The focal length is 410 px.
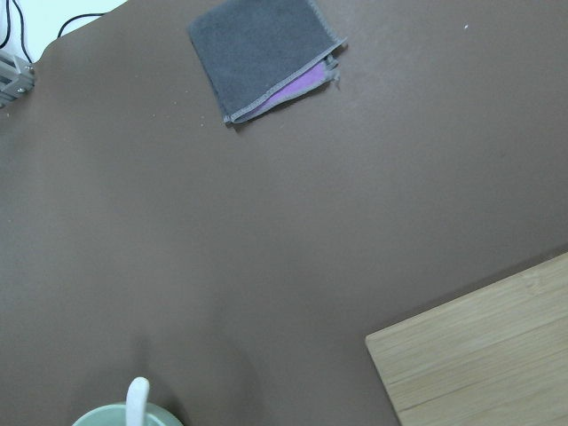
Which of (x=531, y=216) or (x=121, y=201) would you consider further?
(x=121, y=201)

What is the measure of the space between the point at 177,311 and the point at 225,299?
0.173ft

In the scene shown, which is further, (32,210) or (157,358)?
(32,210)

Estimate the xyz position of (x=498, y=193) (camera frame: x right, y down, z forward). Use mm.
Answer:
(185, -15, 356)

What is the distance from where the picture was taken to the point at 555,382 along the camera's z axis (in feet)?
1.046

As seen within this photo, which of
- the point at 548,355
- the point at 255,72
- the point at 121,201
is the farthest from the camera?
the point at 121,201

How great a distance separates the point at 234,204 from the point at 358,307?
0.508ft

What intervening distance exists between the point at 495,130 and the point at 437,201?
0.079 m

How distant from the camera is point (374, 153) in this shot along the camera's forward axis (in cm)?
38.3

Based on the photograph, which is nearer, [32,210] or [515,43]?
[515,43]

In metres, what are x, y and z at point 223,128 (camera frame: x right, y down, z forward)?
(-0.063, -0.085, 0.419)

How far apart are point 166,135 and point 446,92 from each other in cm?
28.0

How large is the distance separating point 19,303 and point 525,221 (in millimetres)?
520

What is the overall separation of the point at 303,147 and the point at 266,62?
0.304 feet

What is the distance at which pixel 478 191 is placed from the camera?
360 mm

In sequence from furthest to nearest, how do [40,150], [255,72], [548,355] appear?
1. [40,150]
2. [255,72]
3. [548,355]

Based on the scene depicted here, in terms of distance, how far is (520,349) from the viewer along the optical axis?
0.327 metres

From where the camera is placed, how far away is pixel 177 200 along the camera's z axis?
1.389 ft

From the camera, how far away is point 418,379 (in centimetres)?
34.2

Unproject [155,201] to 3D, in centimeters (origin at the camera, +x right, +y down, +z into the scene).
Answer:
(-13.5, -1.1, 42.8)

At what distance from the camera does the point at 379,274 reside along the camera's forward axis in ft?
1.222

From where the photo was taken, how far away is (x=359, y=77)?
39.2 cm

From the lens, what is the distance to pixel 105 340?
0.427 meters
